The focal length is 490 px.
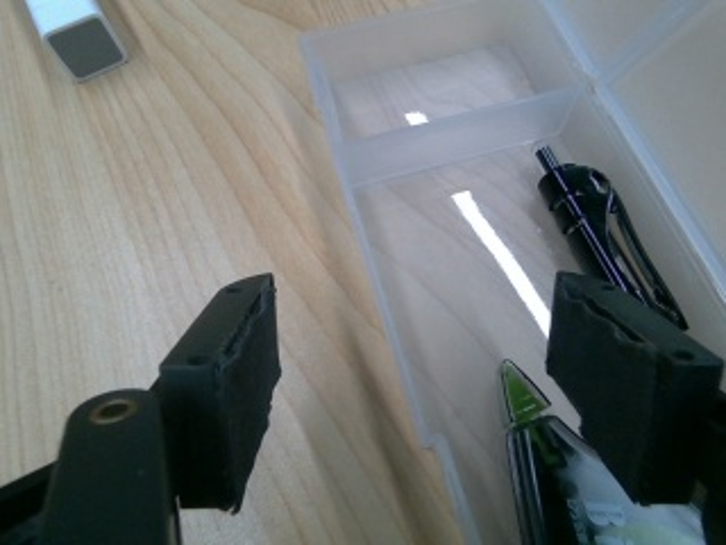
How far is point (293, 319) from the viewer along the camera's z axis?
0.13 metres

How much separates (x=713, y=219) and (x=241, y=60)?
0.501 ft

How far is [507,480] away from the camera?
111mm

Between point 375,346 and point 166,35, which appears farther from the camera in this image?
point 166,35

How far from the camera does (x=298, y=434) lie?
117 millimetres

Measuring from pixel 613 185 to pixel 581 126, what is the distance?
2.0cm

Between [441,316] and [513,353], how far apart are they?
0.02 meters

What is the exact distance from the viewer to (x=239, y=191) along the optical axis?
0.15 m

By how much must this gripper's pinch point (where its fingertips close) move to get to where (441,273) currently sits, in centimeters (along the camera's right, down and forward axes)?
(1.0, -0.6, 1.9)

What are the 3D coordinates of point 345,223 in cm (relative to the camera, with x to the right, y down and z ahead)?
(-0.5, -1.4, 14.0)

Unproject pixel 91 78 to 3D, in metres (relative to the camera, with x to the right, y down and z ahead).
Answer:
(-0.092, -0.066, 0.168)

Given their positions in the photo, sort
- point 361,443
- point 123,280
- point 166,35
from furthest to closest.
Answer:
1. point 166,35
2. point 123,280
3. point 361,443

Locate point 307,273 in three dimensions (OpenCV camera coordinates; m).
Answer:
(-0.015, 0.000, 0.134)

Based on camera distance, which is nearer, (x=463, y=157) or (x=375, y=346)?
(x=375, y=346)

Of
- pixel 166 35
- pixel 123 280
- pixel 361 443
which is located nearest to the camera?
pixel 361 443

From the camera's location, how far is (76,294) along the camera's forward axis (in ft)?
0.45

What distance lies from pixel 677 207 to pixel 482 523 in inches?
3.40

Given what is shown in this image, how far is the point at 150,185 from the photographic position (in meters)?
0.15

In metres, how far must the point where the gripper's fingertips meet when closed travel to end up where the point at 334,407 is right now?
0.03

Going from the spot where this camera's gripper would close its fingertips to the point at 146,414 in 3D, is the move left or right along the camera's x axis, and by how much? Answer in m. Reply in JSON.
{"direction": "left", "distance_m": 0.038}

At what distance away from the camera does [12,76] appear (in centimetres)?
17.1

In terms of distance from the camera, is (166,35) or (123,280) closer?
(123,280)

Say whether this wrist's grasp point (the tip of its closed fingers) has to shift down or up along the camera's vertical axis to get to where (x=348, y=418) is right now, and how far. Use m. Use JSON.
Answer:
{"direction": "down", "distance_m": 0.029}

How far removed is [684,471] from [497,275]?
70 millimetres

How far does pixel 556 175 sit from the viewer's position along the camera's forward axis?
0.13 m

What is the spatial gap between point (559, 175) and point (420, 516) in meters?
0.09

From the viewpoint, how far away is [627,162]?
12.4 centimetres
